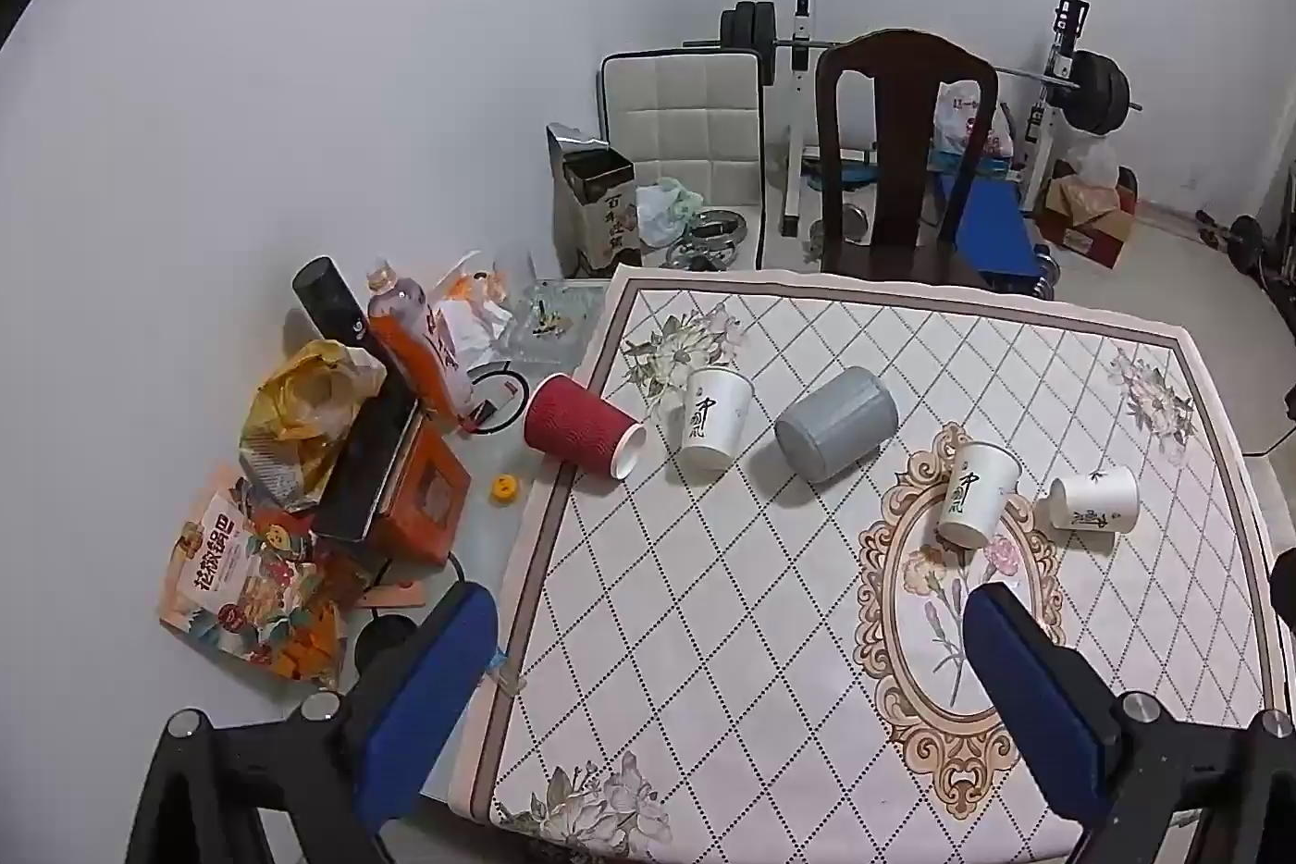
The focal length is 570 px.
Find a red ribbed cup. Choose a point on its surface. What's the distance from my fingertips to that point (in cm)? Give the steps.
Where the fingertips would meet: pixel (725, 566), depth ~ 13.1 cm
Red ribbed cup: pixel (581, 426), depth ~ 54.9 cm
Forward = object depth - fingertip depth = 54.9 - 13.1 = 41.8 cm
Right of the fingertips ~ -14.2 cm
Down from the fingertips ~ -2.7 cm
Total distance = sqrt(forward**2 + right**2 + down**2) = sqrt(41.8**2 + (-14.2)**2 + (-2.7)**2) = 44.2 cm
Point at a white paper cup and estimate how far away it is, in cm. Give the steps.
Location: (715, 417)
Edge pixels: (702, 471), (724, 364)
Size in pixels = sqrt((724 - 702)**2 + (471 - 364)**2) = 109 px
Real size ~ 11.1 cm
Distance from the camera = focal length * real size / size in pixels = 570 * 11.1 / 109 = 58.0 cm
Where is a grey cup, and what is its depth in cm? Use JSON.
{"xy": [835, 424], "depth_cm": 53.0}
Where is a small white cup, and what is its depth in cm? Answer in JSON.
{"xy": [1094, 500], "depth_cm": 48.2}
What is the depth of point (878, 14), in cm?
174.6
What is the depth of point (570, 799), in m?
0.395
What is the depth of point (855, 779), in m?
0.400
